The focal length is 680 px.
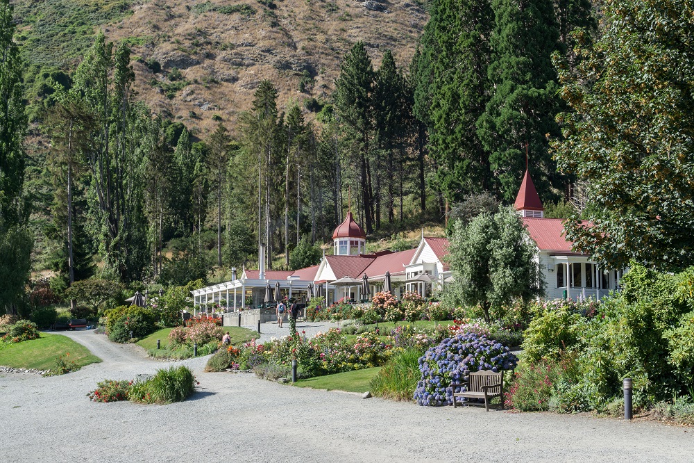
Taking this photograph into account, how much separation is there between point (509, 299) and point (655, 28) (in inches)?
522

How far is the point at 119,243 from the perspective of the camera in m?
57.5

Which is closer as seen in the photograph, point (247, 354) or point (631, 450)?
point (631, 450)

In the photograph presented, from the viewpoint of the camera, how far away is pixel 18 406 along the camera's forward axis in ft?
64.2

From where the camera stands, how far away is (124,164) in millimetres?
60531

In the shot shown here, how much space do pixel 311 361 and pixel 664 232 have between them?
11.3m

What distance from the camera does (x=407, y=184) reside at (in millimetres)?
79250

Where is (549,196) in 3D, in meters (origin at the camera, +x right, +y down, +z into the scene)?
(13.68, -2.36, 45.62)

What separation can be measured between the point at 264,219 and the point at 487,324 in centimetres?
4730

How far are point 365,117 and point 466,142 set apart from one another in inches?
703

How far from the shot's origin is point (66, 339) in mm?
36406

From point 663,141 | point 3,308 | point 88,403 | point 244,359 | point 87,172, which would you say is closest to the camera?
point 663,141

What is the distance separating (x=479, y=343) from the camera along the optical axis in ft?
49.9

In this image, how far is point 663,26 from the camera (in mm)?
14336

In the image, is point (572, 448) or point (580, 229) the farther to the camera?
point (580, 229)

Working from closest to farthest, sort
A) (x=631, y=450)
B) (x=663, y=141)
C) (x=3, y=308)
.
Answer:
(x=631, y=450) < (x=663, y=141) < (x=3, y=308)

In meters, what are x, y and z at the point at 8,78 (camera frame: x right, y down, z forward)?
(-25.34, -11.41, 50.72)

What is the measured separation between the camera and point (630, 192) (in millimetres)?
14836

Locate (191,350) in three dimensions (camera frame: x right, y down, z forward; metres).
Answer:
(-6.89, 5.26, 29.94)

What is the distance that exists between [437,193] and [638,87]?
48.6m

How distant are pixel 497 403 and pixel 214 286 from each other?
125 feet

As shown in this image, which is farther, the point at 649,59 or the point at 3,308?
the point at 3,308

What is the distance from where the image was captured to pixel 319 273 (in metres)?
50.0
